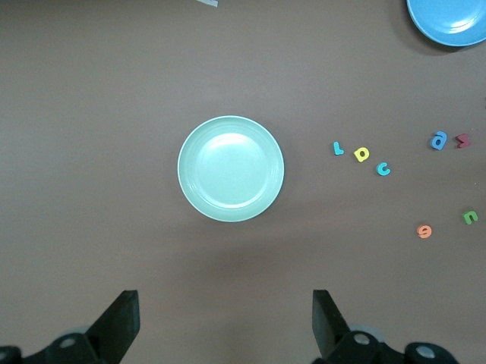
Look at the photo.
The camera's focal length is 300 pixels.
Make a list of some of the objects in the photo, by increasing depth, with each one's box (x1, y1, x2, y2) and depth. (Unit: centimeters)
1. blue plate: [407, 0, 486, 46]; 53.5 cm
2. red letter: [455, 133, 471, 149]; 55.8 cm
3. mint green plate: [178, 116, 284, 222]; 56.3 cm
4. yellow letter: [354, 147, 370, 162]; 56.7 cm
5. light blue letter c: [377, 162, 391, 176]; 56.7 cm

